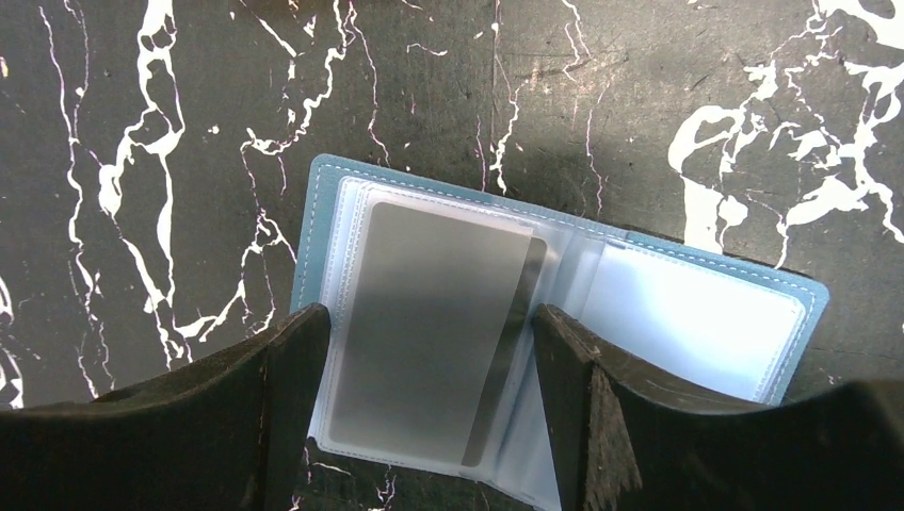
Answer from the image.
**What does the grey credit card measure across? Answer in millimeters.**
57 mm

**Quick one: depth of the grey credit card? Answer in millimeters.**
152 mm

